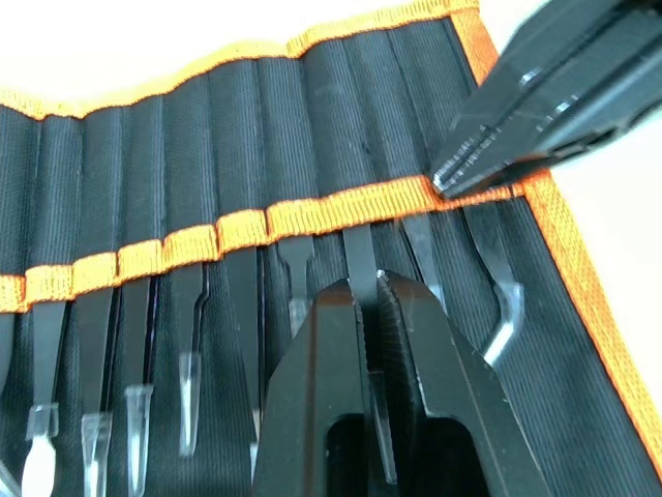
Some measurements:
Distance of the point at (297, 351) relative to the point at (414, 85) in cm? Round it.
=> 9 cm
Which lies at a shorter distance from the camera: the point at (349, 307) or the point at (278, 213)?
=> The point at (349, 307), by the look of it.
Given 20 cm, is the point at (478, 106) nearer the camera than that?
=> Yep.
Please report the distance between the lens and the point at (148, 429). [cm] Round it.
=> That's 10 cm.
